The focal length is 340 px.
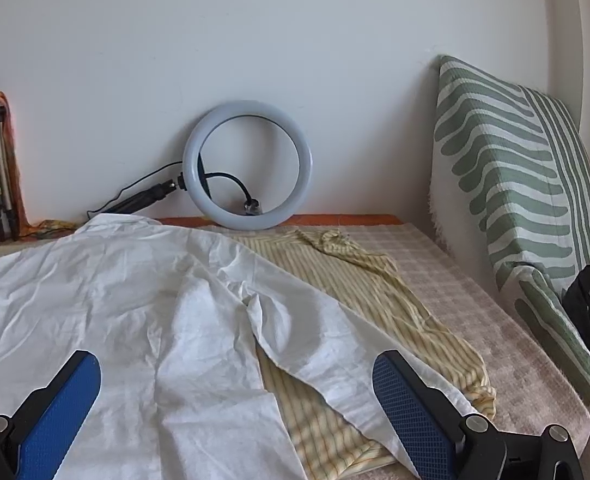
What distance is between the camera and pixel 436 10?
0.609 metres

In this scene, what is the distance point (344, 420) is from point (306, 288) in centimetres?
19.4

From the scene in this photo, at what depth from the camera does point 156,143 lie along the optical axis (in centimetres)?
60.3

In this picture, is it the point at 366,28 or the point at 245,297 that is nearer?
the point at 245,297

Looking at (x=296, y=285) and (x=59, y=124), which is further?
(x=59, y=124)

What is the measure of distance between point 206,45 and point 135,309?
49.3 cm

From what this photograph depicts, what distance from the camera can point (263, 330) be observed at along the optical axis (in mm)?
371

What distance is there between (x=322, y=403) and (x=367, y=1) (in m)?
0.731

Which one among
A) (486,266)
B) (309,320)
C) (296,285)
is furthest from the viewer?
(486,266)

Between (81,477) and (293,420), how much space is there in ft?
0.622

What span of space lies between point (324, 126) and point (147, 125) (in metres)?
0.359

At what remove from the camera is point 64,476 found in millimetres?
166

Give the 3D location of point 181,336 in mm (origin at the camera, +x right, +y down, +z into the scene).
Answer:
(-119, 103, 330)

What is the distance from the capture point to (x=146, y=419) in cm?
24.3

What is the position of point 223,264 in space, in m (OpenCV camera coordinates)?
(-0.106, 0.037, 0.491)

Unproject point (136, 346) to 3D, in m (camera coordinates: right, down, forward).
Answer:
(-0.167, 0.115, 0.317)

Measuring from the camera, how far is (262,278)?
47.2 centimetres

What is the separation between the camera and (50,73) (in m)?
0.472

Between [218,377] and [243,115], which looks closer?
[218,377]

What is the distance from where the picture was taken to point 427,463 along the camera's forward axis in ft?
0.221

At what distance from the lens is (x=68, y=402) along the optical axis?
2.73 inches

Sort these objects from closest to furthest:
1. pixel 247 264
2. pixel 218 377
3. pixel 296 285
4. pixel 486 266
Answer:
pixel 218 377, pixel 296 285, pixel 247 264, pixel 486 266

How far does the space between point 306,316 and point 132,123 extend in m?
0.495
